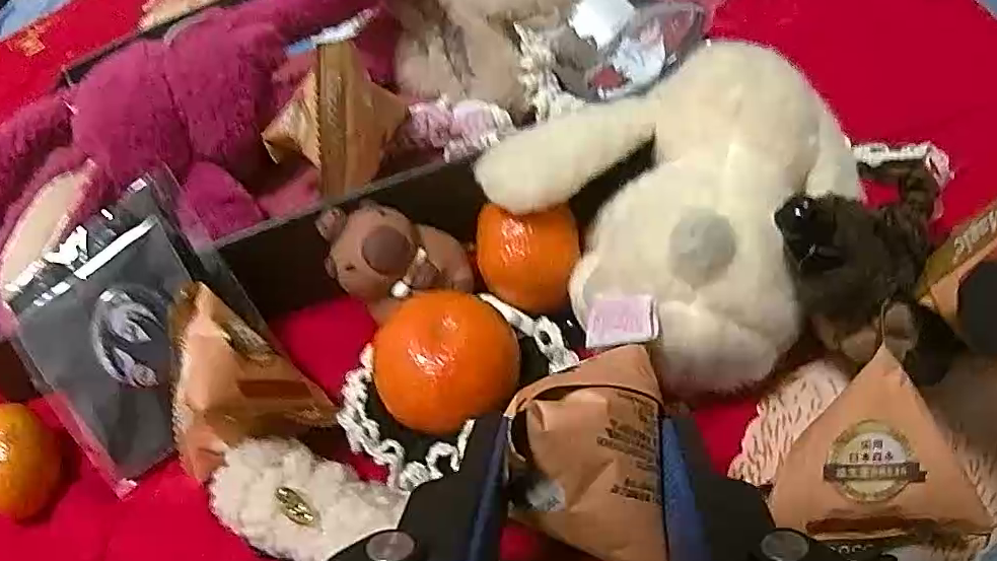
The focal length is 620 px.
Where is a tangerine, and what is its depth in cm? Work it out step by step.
Pixel: (442, 355)
Endpoints: (377, 392), (508, 325)
Span in pixels = sqrt((508 - 377)**2 + (392 - 325)**2) = 147 px
Actual span ~ 3.7 cm
Distance from the camera = focal length * actual span / span in pixels = 620 * 3.7 / 147 = 15.6 cm
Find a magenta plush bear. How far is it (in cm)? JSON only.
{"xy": [184, 102], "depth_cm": 18.8}
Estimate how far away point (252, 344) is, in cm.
15.2
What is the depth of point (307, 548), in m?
0.118
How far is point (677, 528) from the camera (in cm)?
9.4
